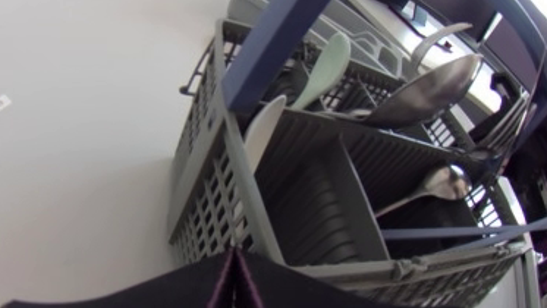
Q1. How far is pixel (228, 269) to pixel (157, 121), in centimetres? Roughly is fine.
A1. Approximately 22 centimetres

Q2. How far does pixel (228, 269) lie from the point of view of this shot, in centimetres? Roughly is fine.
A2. Approximately 8 centimetres

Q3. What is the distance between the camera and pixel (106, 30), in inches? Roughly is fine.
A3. Approximately 13 inches

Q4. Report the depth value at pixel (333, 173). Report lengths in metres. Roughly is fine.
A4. Approximately 0.18 metres

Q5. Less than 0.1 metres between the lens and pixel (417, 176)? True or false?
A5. False

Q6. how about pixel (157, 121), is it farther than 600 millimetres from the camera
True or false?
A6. False

